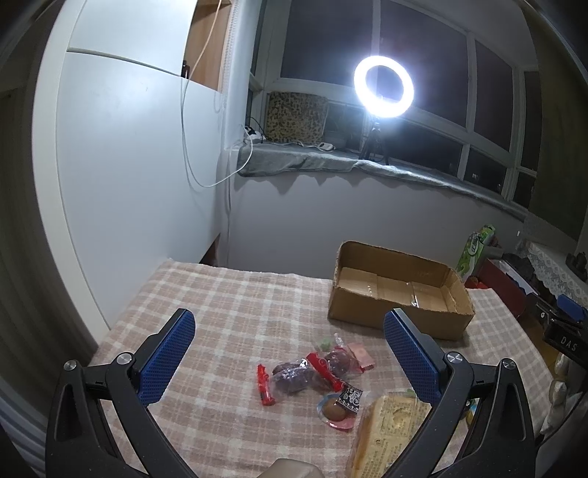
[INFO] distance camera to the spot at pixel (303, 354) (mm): 279
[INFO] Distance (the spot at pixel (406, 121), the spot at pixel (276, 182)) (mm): 1195
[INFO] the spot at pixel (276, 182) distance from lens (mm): 768
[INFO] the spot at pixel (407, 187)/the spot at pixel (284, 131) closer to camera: spot at pixel (407, 187)
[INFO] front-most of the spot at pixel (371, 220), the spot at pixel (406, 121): spot at pixel (371, 220)
